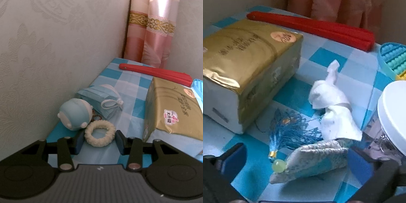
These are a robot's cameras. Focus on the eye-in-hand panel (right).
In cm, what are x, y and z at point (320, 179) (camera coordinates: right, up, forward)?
(1.5, -7.2, 17.7)

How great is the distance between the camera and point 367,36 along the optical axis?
1.300ft

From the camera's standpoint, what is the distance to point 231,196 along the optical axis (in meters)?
0.061

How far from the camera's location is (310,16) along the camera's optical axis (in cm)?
56.1

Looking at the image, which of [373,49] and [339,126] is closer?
[339,126]

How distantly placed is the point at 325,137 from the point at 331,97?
0.145ft

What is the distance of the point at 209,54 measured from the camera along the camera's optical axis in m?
0.181

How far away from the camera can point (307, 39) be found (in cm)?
38.3

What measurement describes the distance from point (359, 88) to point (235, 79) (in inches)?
7.66

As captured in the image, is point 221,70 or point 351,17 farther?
point 351,17

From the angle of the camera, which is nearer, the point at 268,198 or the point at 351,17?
the point at 268,198

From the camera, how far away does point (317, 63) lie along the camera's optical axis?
325 mm

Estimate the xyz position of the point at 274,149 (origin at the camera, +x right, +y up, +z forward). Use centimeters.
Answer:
(-2.2, -3.6, 14.5)

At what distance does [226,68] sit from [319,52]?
0.704 feet

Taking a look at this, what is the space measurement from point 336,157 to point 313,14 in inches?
19.14

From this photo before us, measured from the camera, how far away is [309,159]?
139mm

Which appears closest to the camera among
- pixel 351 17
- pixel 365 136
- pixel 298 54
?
pixel 365 136

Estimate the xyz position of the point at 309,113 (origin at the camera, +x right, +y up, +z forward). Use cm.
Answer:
(0.6, -1.4, 23.7)

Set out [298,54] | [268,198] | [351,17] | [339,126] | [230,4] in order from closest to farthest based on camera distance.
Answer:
[268,198] < [339,126] < [298,54] < [230,4] < [351,17]

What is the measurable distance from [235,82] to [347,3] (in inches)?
20.83

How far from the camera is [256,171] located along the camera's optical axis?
17.1 cm

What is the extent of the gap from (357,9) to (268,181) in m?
0.589

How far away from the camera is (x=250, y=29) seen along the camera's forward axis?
23.5 cm
